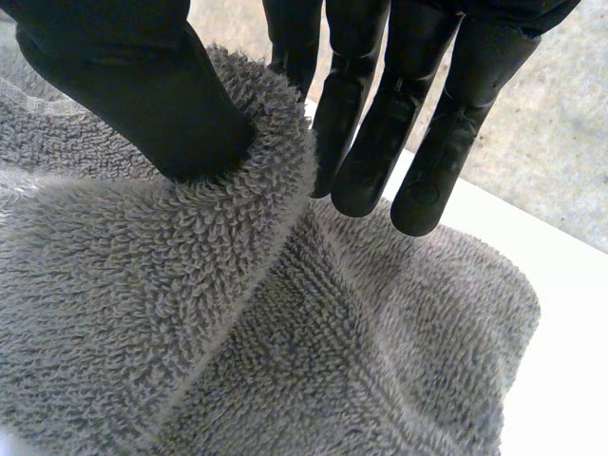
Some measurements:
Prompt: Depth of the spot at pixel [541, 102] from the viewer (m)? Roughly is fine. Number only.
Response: 0.59

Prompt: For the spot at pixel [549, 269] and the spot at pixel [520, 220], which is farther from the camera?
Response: spot at pixel [520, 220]

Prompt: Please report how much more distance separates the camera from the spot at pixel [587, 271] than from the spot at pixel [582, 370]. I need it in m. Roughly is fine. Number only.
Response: 0.17

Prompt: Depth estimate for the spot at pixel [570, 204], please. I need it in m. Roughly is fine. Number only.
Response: 0.62

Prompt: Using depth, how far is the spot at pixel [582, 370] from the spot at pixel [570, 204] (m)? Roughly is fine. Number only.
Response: 0.35

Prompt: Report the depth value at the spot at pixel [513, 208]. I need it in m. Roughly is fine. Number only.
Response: 0.64

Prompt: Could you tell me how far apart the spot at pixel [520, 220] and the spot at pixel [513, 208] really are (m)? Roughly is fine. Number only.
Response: 0.04

